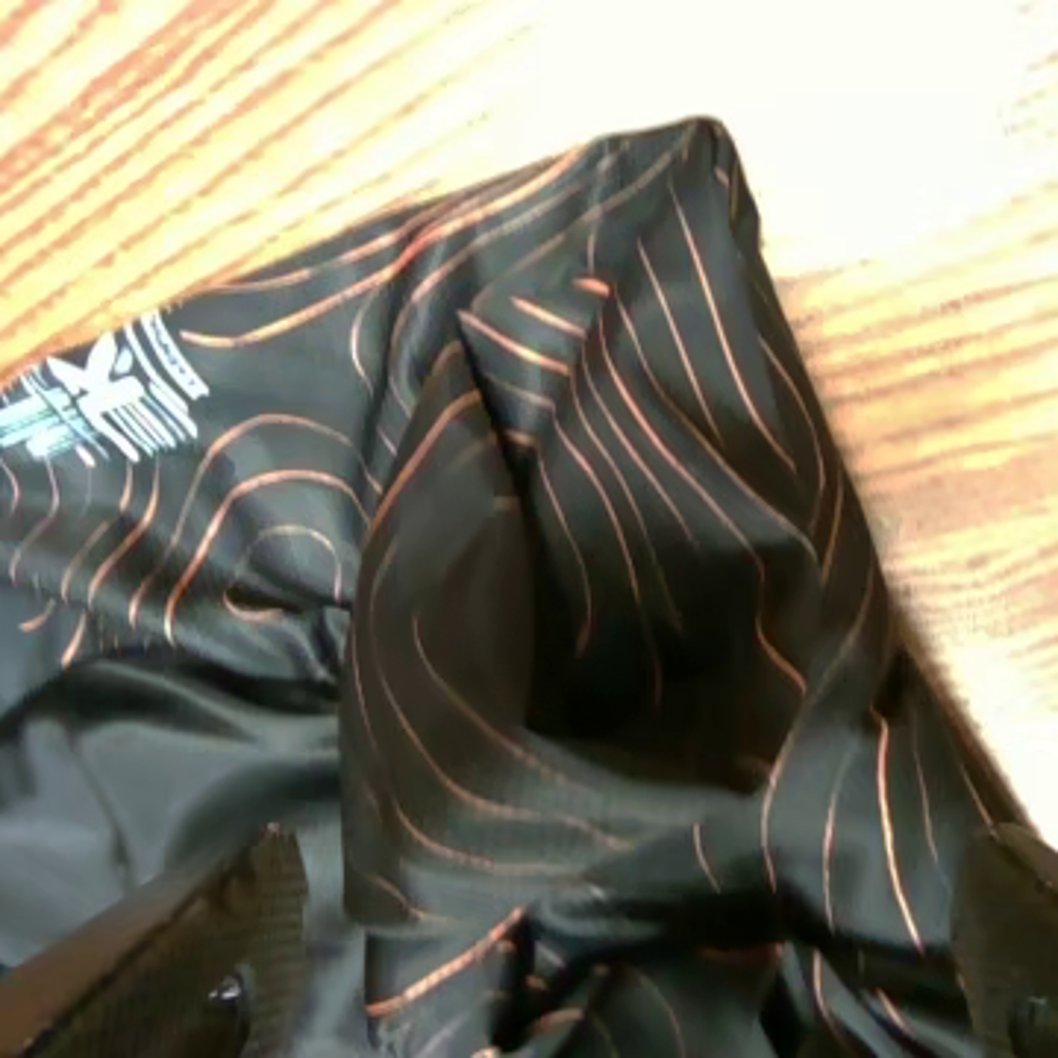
### What gripper opening do I need for the small logo @ (95, 407)?
(A) 25 millimeters
(B) 43 millimeters
(A) 25 millimeters

### Estimate the distance between the camera and the small logo @ (95, 407).
(A) 226 millimeters
(B) 113 millimeters
(A) 226 millimeters

### Estimate depth: the patterned fabric @ (383, 562).
(A) 52 millimeters
(B) 202 millimeters
(C) 26 millimeters
(D) 103 millimeters
(B) 202 millimeters

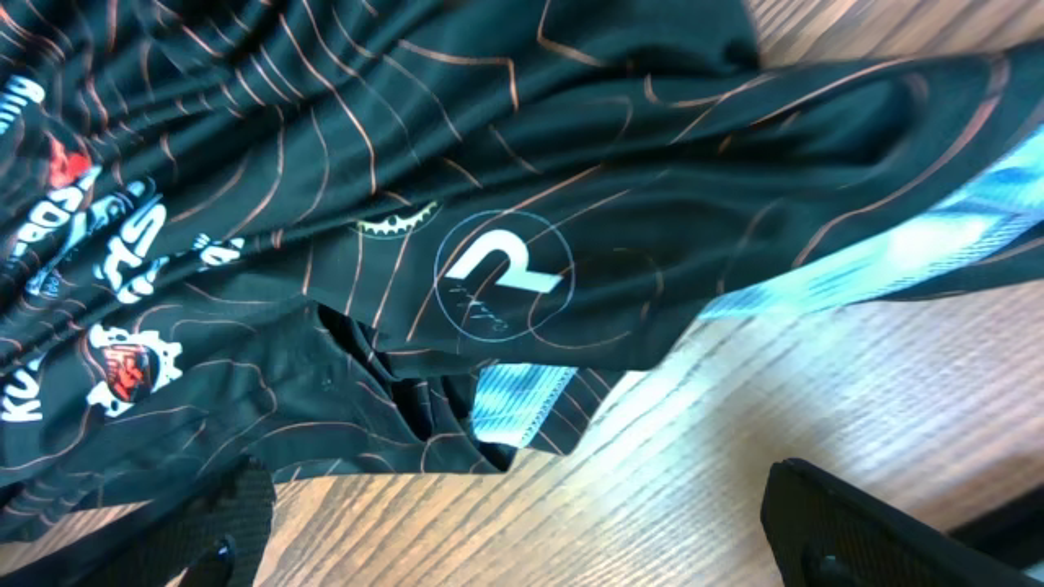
### Estimate the distance between the camera and the small logo @ (506, 286).
(A) 171 millimeters
(B) 78 millimeters
(A) 171 millimeters

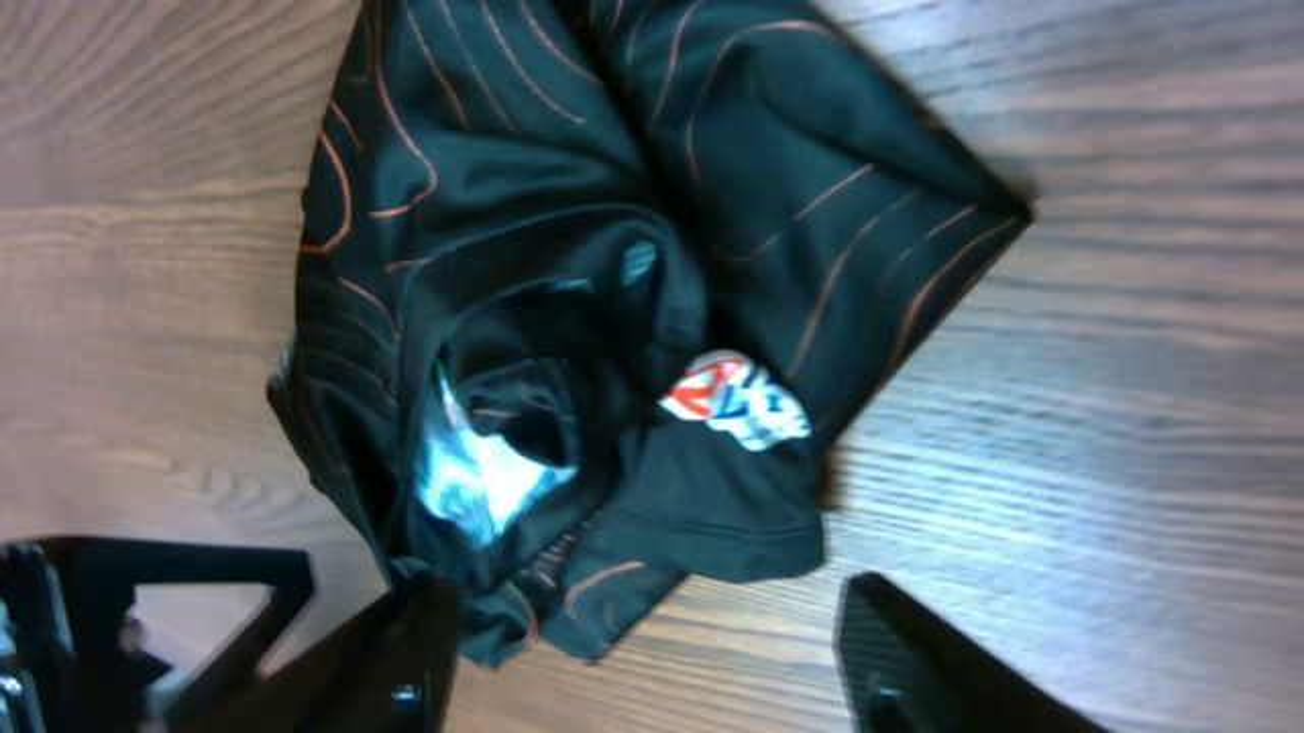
### Estimate the distance between the camera and the patterned fabric @ (636, 184).
(A) 84 millimeters
(B) 153 millimeters
(B) 153 millimeters

